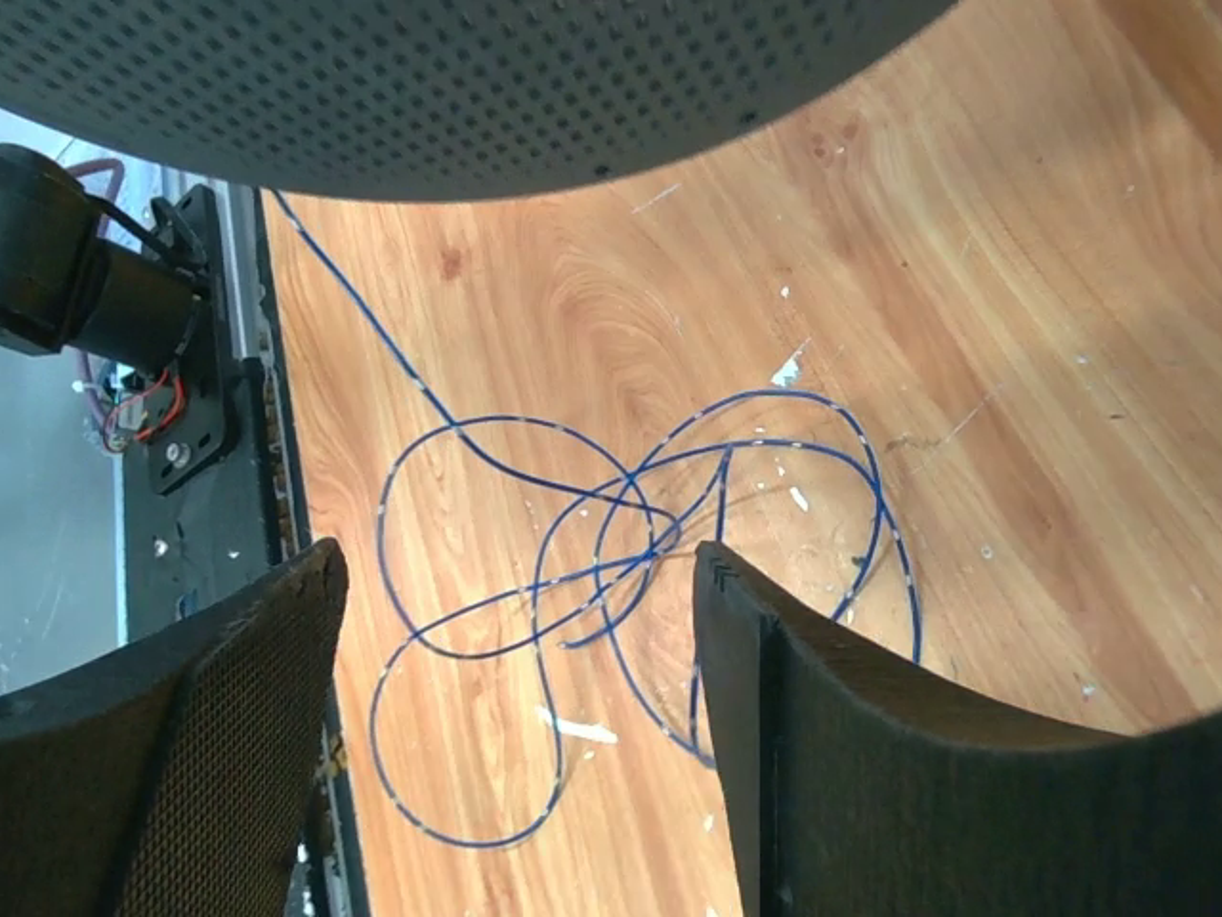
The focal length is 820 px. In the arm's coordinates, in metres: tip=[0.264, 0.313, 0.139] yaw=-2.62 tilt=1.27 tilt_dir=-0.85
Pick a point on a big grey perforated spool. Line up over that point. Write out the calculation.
Big grey perforated spool: pixel (396, 100)
Going straight down, the gripper lands at: (764, 635)
Offset right in the picture ≈ 0.003 m
Offset up in the picture ≈ 0.071 m
Picture right, in the arm's axes = (cos(yaw), sin(yaw)) = (cos(-2.62), sin(-2.62)) = (-0.867, -0.498)
Picture up, in the arm's axes = (-sin(yaw), cos(yaw)) = (0.498, -0.867)
Move = offset right × picture right + offset up × picture up = 0.003 × (-0.867, -0.498) + 0.071 × (0.498, -0.867) = (0.033, -0.063) m
Target = tip + move = (0.264, 0.313) + (0.033, -0.063) = (0.297, 0.250) m
Distance to move = √(0.033² + (-0.063)²) = 0.071 m
Lined up to begin with (within 0.02 m)? 0.071 ≥ 0.02, so no
